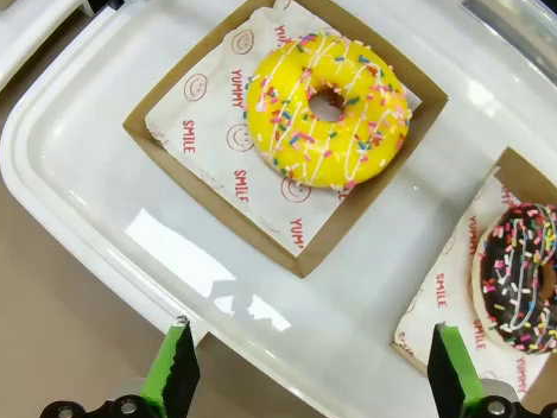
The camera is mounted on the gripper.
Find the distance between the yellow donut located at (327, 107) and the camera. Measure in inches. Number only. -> 9.7
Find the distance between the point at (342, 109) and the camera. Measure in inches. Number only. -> 9.6
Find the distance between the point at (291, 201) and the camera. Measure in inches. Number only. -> 9.8
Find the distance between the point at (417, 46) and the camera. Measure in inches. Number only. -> 10.6
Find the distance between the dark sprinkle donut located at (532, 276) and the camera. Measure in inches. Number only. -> 8.5
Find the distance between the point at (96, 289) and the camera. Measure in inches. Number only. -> 9.5
